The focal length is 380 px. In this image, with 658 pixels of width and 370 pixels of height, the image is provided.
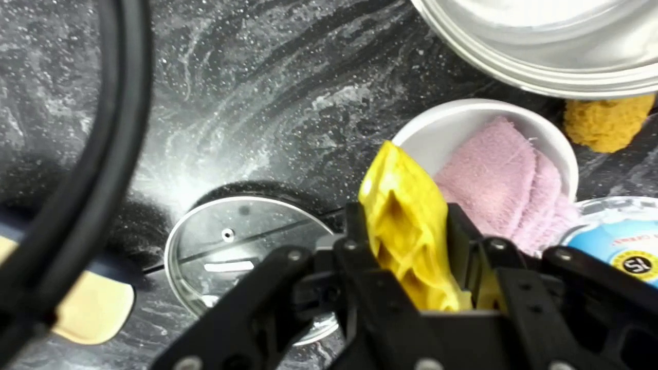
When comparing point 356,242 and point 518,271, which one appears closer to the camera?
point 518,271

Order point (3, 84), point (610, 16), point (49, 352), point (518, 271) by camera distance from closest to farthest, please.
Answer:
point (518, 271), point (610, 16), point (3, 84), point (49, 352)

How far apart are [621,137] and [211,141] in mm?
264

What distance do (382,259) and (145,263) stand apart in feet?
0.889

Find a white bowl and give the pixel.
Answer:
[434,129]

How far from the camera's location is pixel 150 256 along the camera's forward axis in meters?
0.343

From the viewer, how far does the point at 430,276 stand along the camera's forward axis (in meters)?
0.156

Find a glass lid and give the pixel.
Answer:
(247,230)

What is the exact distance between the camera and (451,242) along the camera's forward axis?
0.506 ft

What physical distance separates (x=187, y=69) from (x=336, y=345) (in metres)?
0.288

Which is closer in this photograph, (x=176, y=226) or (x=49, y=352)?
(x=176, y=226)

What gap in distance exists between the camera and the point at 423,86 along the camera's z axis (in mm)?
247

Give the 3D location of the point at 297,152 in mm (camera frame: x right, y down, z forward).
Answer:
(-25, -24, 279)

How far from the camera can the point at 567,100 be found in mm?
233

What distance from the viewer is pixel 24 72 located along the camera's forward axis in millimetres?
268

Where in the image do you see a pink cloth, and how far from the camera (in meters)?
(493,177), 0.240 meters

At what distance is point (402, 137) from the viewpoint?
227 mm

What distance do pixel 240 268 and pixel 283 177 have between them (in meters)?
0.105

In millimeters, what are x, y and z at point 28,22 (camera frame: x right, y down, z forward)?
(-202, -109, 251)

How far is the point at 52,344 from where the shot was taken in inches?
16.57
